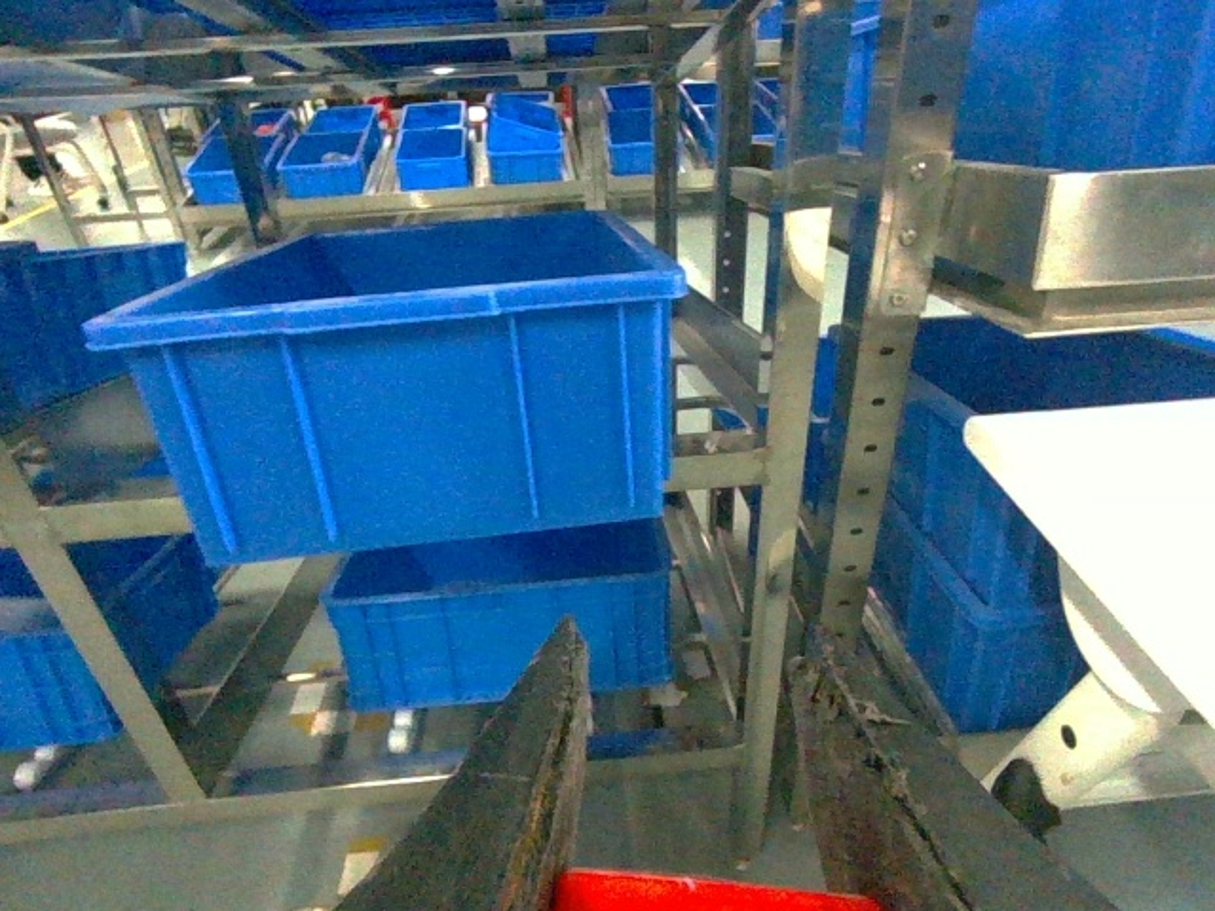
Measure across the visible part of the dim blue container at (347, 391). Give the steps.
Physical span ~ 32.2 cm
Edge pixels: (150, 412), (667, 357)
Span in the image = sqrt((667 - 150)**2 + (412 - 357)**2) = 520 px
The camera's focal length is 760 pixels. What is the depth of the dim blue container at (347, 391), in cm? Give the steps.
Depth = focal length * physical span / span in the image = 760 * 32.2 / 520 = 47.1 cm
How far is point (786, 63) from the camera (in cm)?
54.0
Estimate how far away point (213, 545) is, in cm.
50.5
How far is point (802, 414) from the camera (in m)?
0.671
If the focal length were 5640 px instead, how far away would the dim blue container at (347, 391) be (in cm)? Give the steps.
Depth = focal length * physical span / span in the image = 5640 * 32.2 / 520 = 349.2 cm
